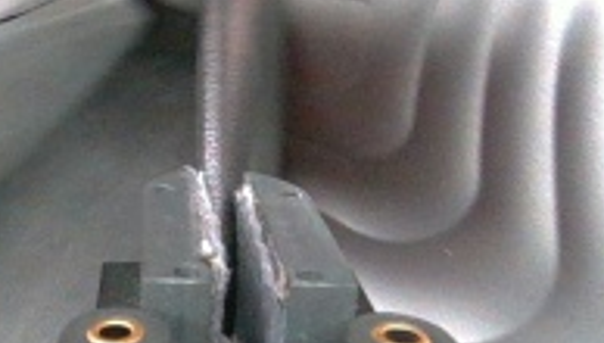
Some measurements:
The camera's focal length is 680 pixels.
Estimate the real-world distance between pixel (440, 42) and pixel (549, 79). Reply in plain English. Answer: It comes to 3.2 centimetres.
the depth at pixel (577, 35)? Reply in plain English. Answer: Maybe 21.8 centimetres.
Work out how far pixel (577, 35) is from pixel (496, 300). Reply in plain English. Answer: Around 9.1 centimetres, point to point.
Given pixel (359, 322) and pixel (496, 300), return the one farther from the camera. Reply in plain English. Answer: Pixel (496, 300) lies farther out.
